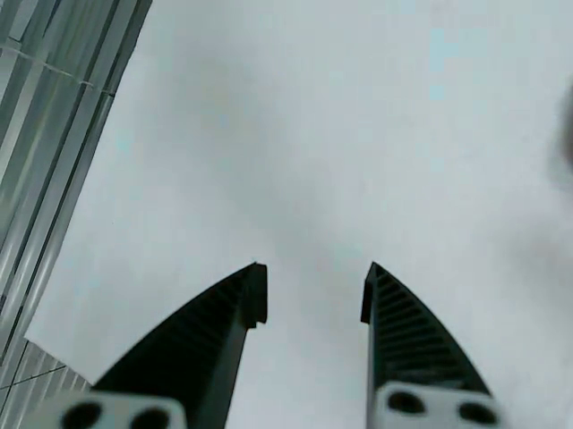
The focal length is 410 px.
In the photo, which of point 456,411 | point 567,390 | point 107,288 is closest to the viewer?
point 456,411

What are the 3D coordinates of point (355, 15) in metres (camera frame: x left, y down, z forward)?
(-0.053, -0.131, 0.276)

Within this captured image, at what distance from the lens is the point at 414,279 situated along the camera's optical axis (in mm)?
265

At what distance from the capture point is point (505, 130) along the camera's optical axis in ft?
0.827

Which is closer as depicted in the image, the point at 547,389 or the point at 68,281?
the point at 547,389

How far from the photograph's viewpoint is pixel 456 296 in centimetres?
25.6

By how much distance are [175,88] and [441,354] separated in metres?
0.276

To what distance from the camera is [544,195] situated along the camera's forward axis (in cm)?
24.6

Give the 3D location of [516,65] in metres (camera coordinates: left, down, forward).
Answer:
(-0.147, -0.089, 0.252)

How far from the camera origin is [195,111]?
1.003 ft

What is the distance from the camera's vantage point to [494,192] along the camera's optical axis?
0.253m

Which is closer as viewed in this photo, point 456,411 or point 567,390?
point 456,411

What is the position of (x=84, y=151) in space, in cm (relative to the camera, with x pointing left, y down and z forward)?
(15.7, -4.7, 33.3)

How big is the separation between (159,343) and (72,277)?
28.0 cm

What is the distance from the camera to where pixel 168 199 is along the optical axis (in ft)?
1.022

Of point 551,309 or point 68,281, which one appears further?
point 68,281

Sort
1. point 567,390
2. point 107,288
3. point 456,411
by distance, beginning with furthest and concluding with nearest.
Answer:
point 107,288
point 567,390
point 456,411

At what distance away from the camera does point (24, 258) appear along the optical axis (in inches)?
13.59

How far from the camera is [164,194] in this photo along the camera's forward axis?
0.313 meters

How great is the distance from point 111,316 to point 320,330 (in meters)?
0.170

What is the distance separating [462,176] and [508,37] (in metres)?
0.090

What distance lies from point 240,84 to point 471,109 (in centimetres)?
15.7

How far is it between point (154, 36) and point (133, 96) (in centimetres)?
4.9
